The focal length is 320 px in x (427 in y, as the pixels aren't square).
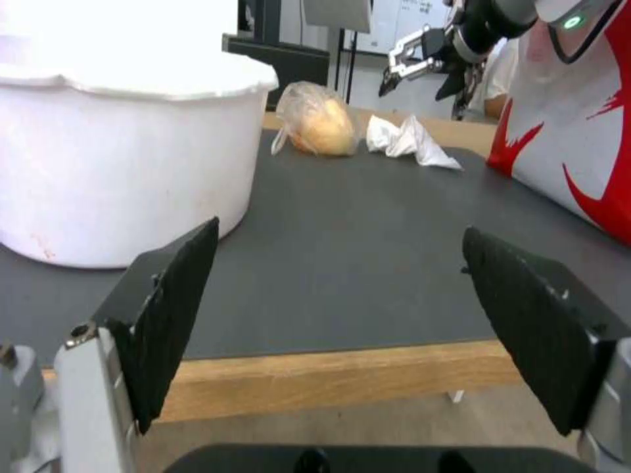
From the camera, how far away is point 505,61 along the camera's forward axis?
1.934 m

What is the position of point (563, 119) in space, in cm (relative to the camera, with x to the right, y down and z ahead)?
(29.5, -10.6, 37.4)

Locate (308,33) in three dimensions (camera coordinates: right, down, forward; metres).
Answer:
(-0.056, -1.384, 2.854)

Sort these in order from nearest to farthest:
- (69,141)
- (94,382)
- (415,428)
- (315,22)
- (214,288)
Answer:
(94,382) → (69,141) → (214,288) → (415,428) → (315,22)

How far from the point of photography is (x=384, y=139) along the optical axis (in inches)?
19.14

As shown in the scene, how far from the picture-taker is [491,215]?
1.172 feet

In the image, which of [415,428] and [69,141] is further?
[415,428]

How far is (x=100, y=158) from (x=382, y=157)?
1.249ft

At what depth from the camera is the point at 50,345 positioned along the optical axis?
0.504 feet

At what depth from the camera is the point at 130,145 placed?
0.165m

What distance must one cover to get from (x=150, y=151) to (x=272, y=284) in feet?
0.310

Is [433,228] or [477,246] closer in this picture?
[477,246]

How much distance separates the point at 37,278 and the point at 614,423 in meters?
0.258

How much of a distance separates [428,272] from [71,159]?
236mm

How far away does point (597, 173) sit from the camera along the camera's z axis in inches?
13.54

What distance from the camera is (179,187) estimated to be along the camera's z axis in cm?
19.0

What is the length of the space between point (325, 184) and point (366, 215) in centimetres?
6.7

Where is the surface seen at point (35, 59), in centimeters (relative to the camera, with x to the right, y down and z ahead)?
(-23.7, -11.4, 26.8)

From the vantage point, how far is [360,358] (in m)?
0.177

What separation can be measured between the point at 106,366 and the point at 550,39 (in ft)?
1.612

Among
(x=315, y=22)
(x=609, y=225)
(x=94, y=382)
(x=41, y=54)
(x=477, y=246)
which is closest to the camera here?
(x=94, y=382)

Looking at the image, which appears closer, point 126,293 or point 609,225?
point 126,293

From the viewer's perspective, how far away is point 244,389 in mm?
164
